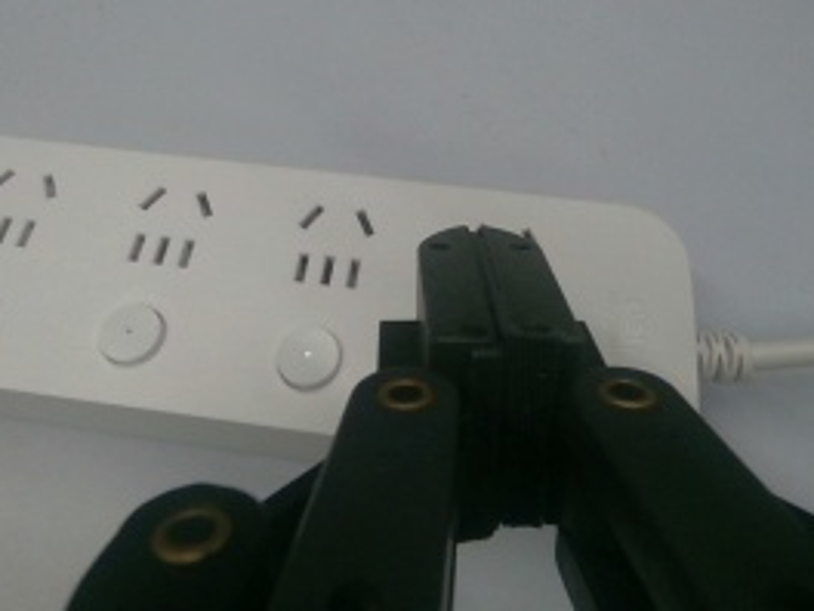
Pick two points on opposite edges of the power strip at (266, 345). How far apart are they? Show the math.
Physical size ≈ 6.9 cm
Opposite edges: (255, 448), (286, 172)
Size in the image = sqrt((286 - 255)^2 + (448 - 172)^2) = 278 px
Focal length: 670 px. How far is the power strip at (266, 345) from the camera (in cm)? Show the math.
Distance = focal length * physical size / size in the image = 670 * 6.9 / 278 = 16.6 cm
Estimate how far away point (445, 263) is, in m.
0.094
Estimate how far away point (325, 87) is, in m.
0.232
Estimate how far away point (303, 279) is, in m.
0.163
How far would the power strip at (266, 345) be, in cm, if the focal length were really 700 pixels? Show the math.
Distance = focal length * physical size / size in the image = 700 * 6.9 / 278 = 17.4 cm
